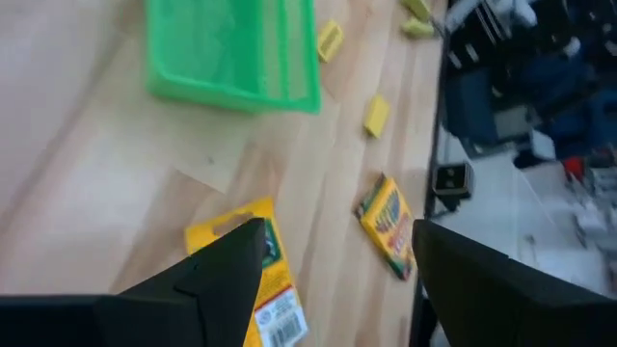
[INFO] the surface at (x=198, y=45) depth (from camera): 22 cm.
[INFO] sensor-to-surface at (x=30, y=177) distance: 15 cm.
[INFO] the surface at (x=328, y=91) observed depth: 31 cm.
[INFO] camera-to-surface at (x=73, y=210) distance: 16 cm.
[INFO] the surface at (x=307, y=78) camera depth: 22 cm.
